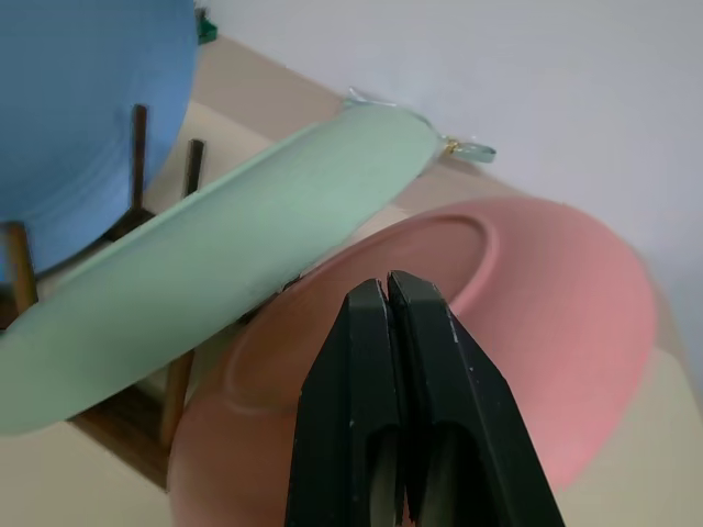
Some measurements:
(1) I want to know how far pixel 381,379 is from pixel 550,348.
a: 8.3cm
b: 12.4cm
c: 5.6cm
Solution: c
(2) Which has more distance from the camera: pixel 406,236 or pixel 550,348?
a: pixel 550,348
b: pixel 406,236
Solution: b
(3) So how far away from us is pixel 550,444 in this picture?
a: 5.0cm
b: 9.0cm
Solution: b
(4) how far is it pixel 406,236 to pixel 392,230
Solution: 1.7cm.
(5) the depth at pixel 392,230?
a: 21.0cm
b: 10.8cm
Solution: a
(6) How far away from the viewer does pixel 411,391 sit?
a: 6.6cm
b: 11.8cm
Solution: a
